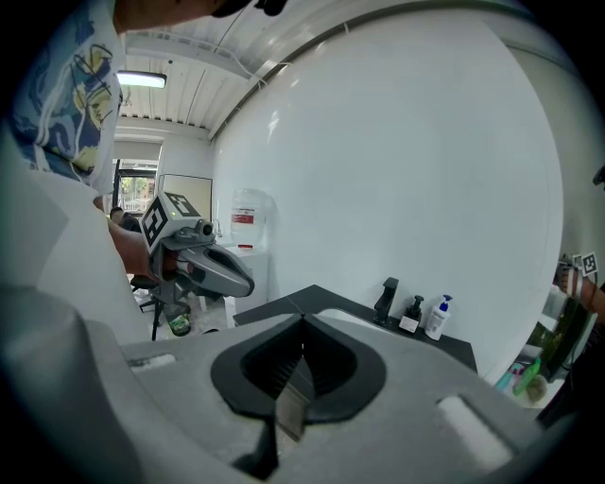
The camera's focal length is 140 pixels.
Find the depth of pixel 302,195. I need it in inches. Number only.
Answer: 31.7
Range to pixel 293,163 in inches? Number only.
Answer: 33.1
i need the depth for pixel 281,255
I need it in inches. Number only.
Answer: 38.5
